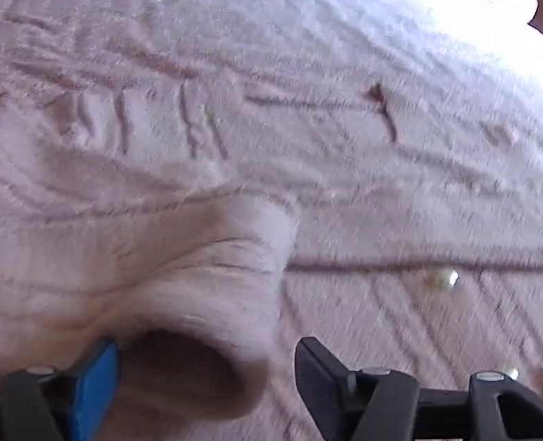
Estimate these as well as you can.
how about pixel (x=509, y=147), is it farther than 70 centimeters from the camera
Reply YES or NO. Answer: NO.
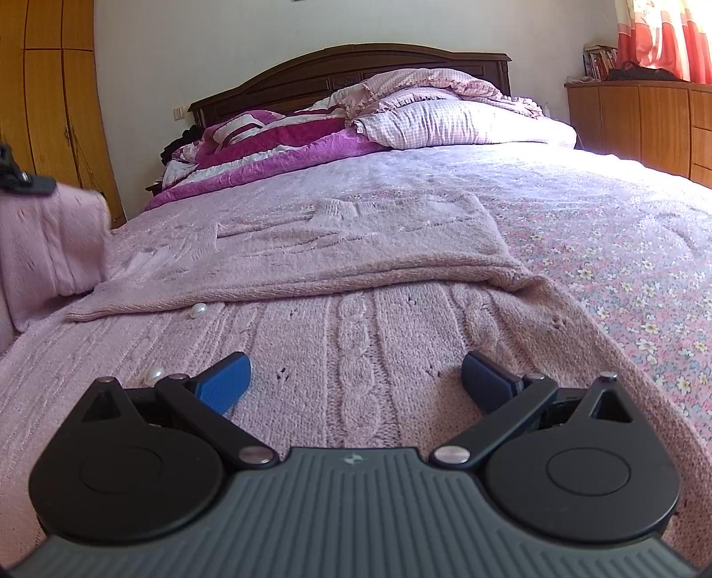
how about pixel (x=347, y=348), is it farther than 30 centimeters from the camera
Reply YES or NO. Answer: NO.
